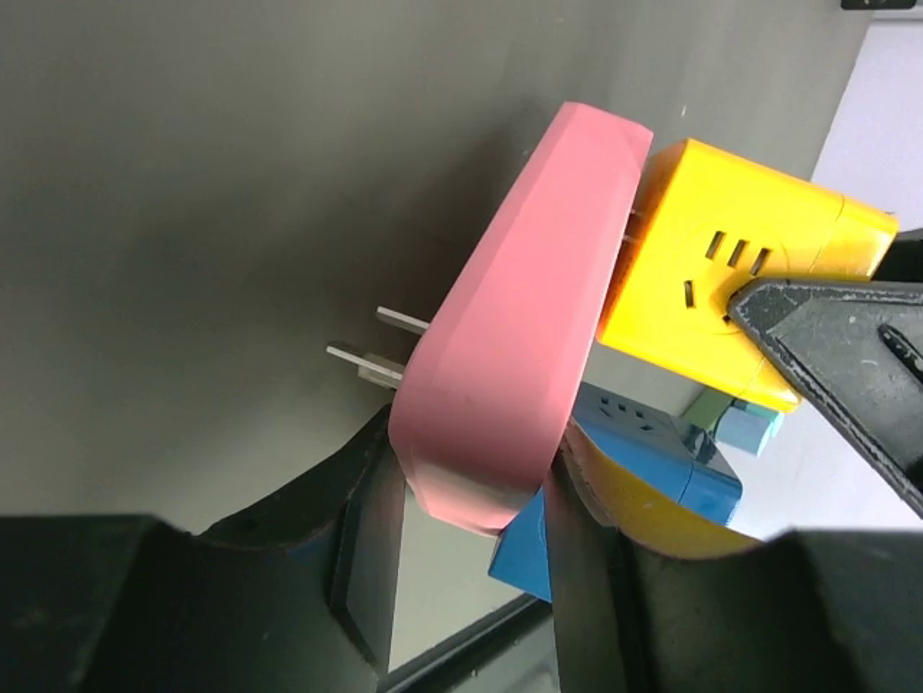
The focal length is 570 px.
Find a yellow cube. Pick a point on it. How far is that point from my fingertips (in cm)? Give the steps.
Where the fingertips would meet: pixel (472, 420), depth ≈ 14.9 cm
Yellow cube: pixel (718, 220), depth ≈ 14.3 cm
Forward = object depth - fingertip depth = 14.3 - 14.9 = -0.6 cm
Right of the fingertips ≈ 6.3 cm
Down from the fingertips ≈ -5.2 cm
Distance = sqrt(forward^2 + right^2 + down^2) = sqrt((-0.6)^2 + 6.3^2 + (-5.2)^2) = 8.2 cm
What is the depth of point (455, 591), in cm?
27.5
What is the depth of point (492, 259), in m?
0.121
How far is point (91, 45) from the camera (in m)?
0.092
